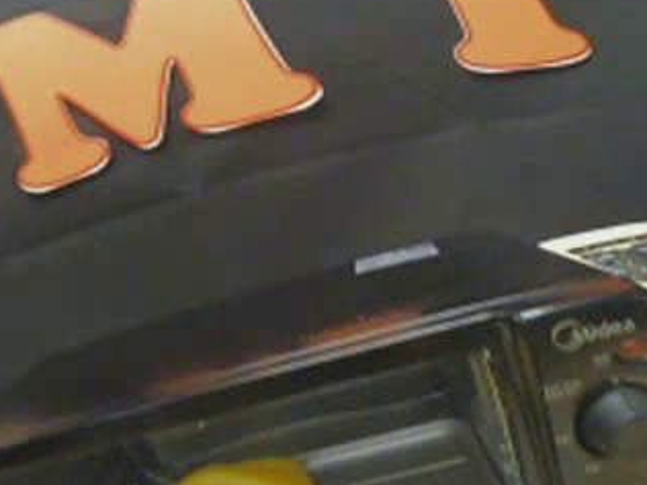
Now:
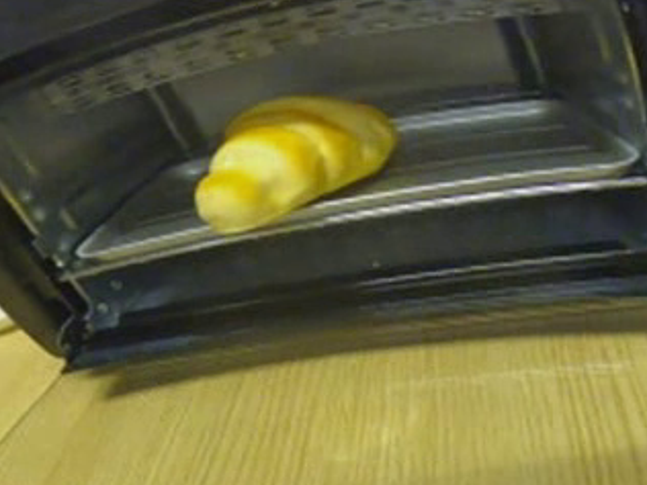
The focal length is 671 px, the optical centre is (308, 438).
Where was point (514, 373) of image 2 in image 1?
out of view
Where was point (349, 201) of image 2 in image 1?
out of view
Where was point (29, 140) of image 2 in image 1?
out of view
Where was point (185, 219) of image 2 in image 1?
out of view
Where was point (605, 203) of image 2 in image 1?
out of view
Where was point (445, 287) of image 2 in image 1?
out of view
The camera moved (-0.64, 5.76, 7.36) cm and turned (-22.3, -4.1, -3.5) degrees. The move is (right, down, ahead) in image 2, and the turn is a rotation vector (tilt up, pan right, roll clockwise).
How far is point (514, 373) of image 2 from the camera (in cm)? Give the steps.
Same point in image 1: out of view, so can't triangulate
Estimated depth ≈ 26.7 cm
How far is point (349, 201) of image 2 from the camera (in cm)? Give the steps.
Same point in image 1: out of view, so can't triangulate
Estimated depth ≈ 26.4 cm
